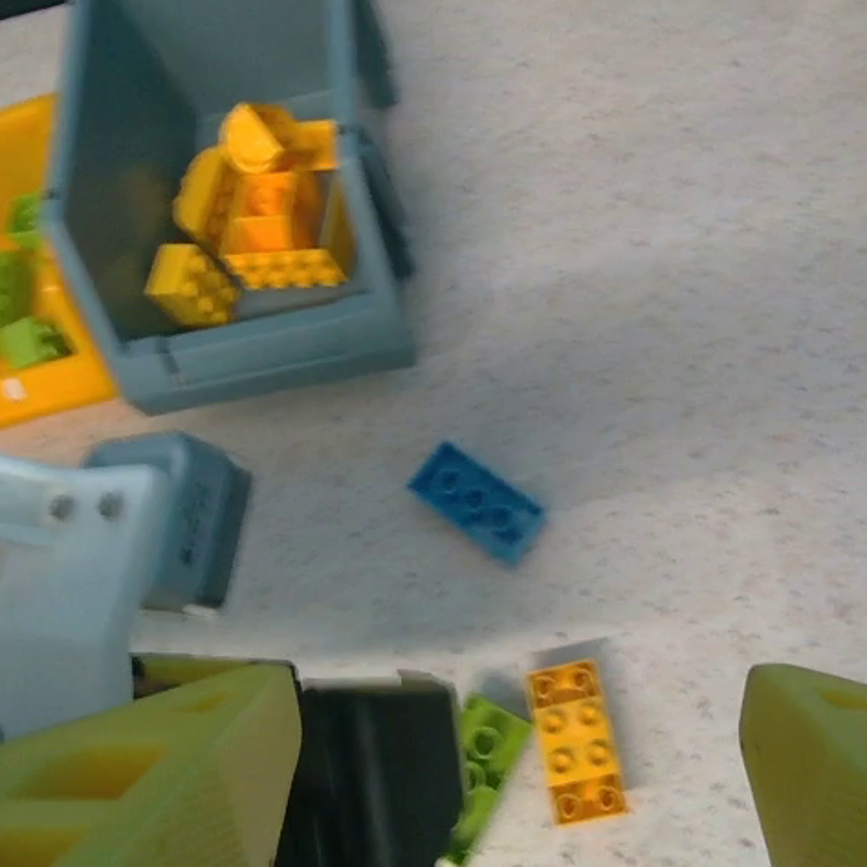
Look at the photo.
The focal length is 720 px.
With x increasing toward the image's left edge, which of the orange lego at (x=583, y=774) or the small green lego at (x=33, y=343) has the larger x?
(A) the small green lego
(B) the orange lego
A
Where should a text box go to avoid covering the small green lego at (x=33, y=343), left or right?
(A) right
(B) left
A
